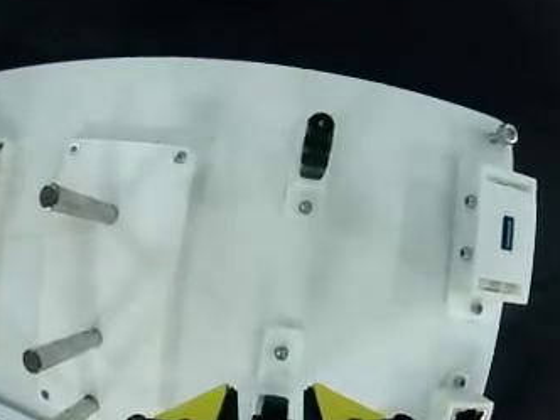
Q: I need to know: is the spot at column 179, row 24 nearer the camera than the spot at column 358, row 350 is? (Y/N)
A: N
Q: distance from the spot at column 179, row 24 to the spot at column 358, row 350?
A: Roughly 7 inches in a straight line.
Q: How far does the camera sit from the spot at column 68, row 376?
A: Its depth is about 5 inches.
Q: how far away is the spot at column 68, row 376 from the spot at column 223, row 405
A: Estimated: 3 inches.
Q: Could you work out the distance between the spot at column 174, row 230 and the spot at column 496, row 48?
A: Roughly 7 inches.
